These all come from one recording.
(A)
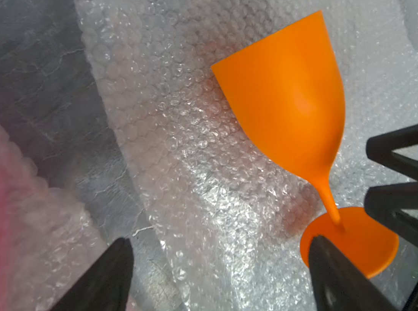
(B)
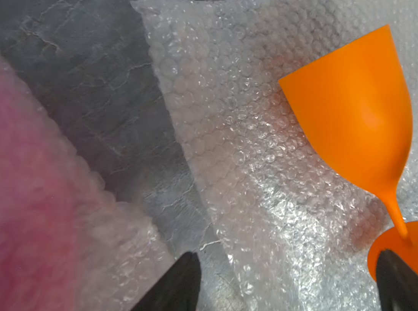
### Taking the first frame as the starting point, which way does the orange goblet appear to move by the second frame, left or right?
Right

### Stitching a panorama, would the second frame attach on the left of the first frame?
Yes

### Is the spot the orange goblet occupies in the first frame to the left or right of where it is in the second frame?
Left

